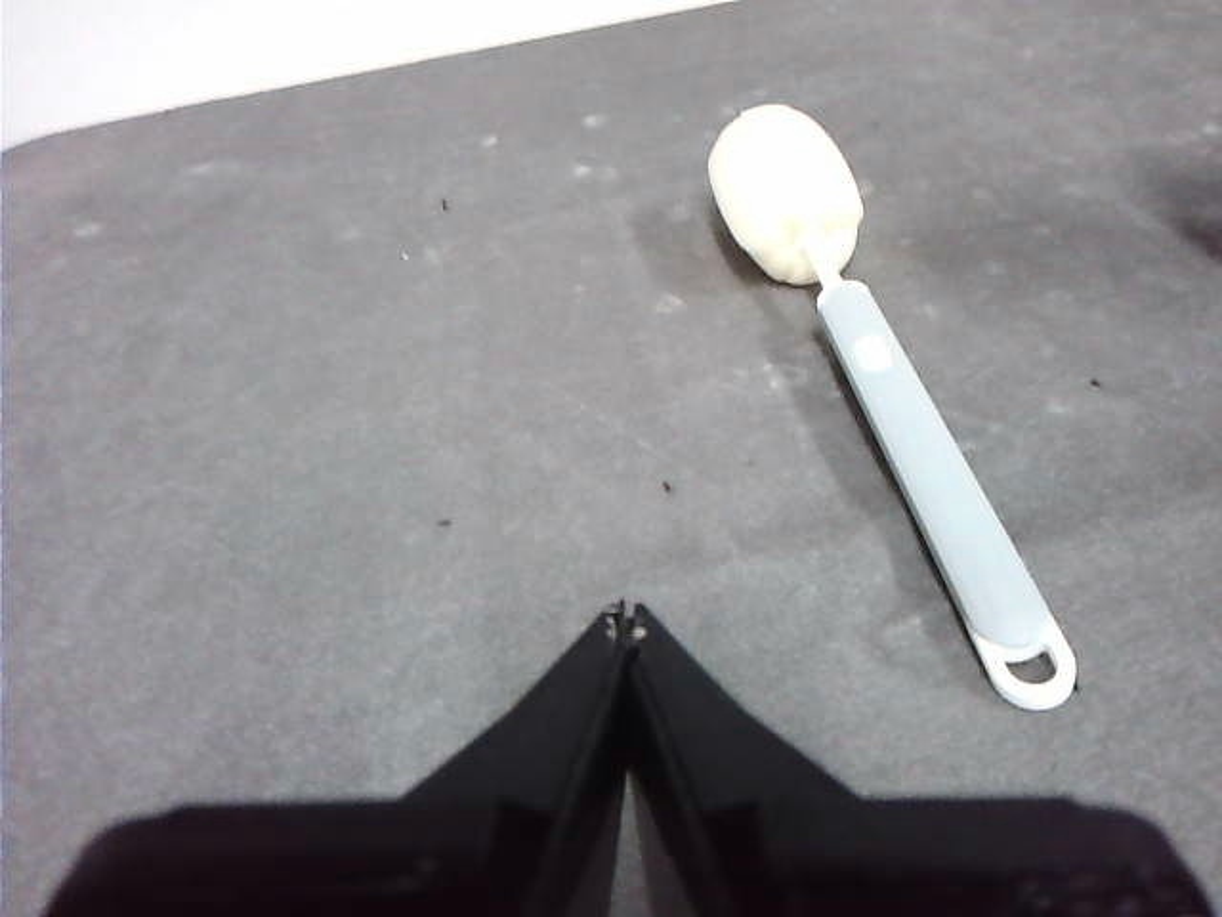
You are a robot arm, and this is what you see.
the cup brush handle span across	1.8 cm
the cup brush handle z-depth	20.9 cm
